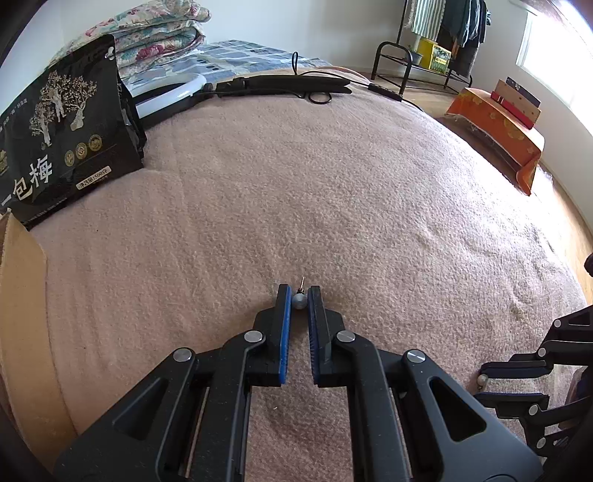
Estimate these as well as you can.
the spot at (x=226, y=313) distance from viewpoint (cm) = 11.6
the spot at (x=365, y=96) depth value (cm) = 32.9
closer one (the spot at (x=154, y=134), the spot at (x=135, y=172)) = spot at (x=135, y=172)
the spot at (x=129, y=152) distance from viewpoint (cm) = 16.9
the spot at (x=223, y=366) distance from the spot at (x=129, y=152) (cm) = 21.5
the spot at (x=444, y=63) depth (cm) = 131.6
